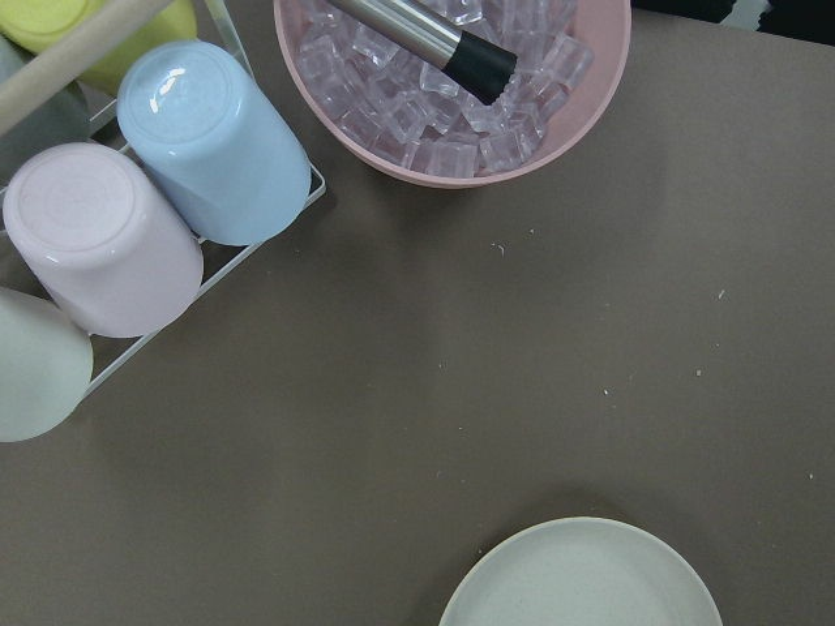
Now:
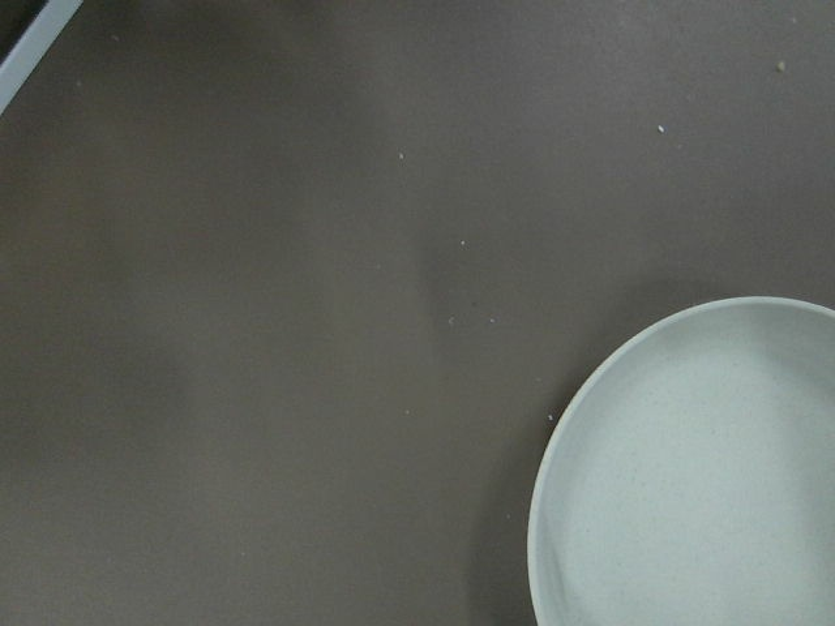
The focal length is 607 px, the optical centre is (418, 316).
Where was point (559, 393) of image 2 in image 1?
[490, 538]
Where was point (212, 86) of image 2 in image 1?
[341, 295]
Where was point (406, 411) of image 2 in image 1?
[394, 521]
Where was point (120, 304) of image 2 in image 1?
[251, 408]
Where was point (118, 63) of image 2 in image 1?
[292, 267]
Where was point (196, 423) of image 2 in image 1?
[271, 490]
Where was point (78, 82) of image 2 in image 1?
[267, 273]
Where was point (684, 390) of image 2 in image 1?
[568, 561]
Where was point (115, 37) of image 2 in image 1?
[295, 252]
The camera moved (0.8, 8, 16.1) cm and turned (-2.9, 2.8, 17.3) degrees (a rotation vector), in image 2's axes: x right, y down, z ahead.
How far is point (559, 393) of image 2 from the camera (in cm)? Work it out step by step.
Same point in image 1: (490, 538)
Lens distortion: small
With the camera's turn undone = (490, 538) rotated by (2.9, -2.8, -17.3) degrees = (516, 477)
Disparity in y = 477 - 393 = 84 px
Pixels from centre = 477 - 316 = 161 px
Depth = (focal length * move down - pixels from centre * move ahead) / disparity = (607 * 8 - 161 * 16.1) / 84 = (4856 - 2592.1) / 84 = 2263.9 / 84 = 27.0 cm
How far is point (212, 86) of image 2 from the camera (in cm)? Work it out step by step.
Same point in image 1: (341, 295)
Lens distortion: small
With the camera's turn undone = (341, 295) rotated by (2.9, -2.8, -17.3) degrees = (303, 293)
Disparity in y = 293 - 86 = 207 px
Pixels from centre = 293 - 316 = -23 px
Depth = (focal length * move down - pixels from centre * move ahead) / disparity = (607 * 8 - (-23) * 16.1) / 207 = (4856 - (-370.3)) / 207 = 5226.3 / 207 = 25.2 cm
